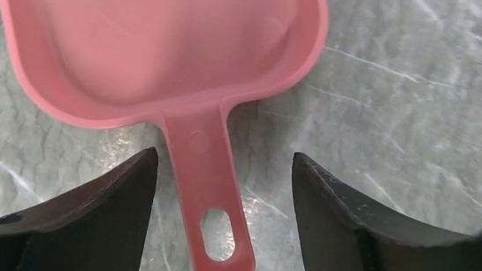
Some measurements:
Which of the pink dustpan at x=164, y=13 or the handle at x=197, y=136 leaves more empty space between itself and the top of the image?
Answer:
the handle
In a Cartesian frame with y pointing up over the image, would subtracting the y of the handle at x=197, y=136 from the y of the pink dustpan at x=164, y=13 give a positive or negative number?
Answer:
positive
